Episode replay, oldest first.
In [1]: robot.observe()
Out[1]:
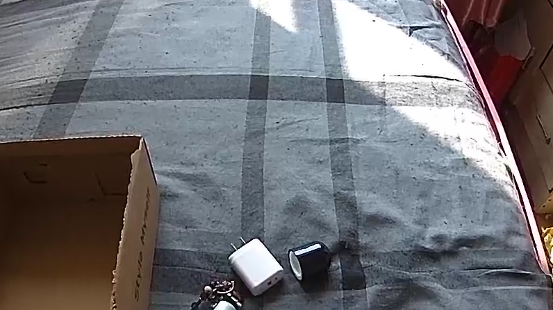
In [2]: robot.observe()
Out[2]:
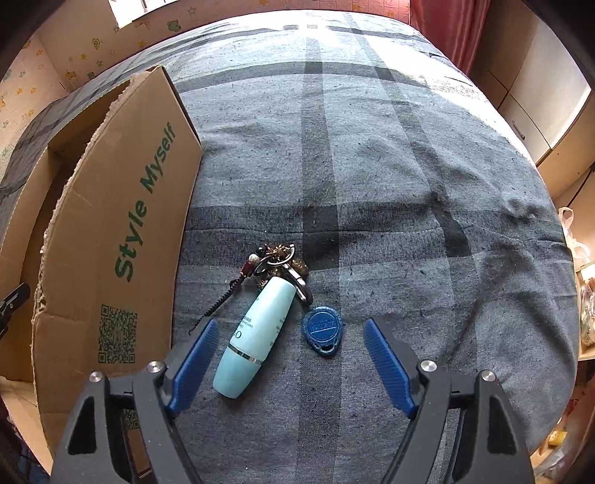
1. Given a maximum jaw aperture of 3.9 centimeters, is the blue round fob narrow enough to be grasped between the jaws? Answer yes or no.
yes
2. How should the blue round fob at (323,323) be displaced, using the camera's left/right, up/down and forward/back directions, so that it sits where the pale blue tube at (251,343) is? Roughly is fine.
left by 5 centimeters, down by 1 centimeter and back by 2 centimeters
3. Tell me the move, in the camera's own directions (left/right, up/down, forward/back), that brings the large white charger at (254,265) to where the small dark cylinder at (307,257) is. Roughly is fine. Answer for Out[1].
right by 6 centimeters, up by 1 centimeter and back by 1 centimeter
